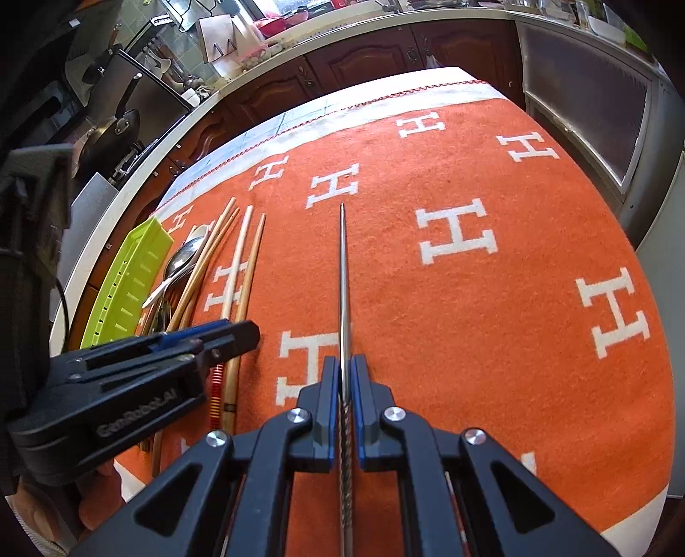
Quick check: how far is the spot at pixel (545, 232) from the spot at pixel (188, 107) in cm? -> roughly 109.3 cm
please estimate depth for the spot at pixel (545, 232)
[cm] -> roughly 11.9 cm
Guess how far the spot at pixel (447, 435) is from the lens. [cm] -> roughly 6.8 cm
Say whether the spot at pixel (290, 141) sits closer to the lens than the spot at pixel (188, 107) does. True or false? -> true
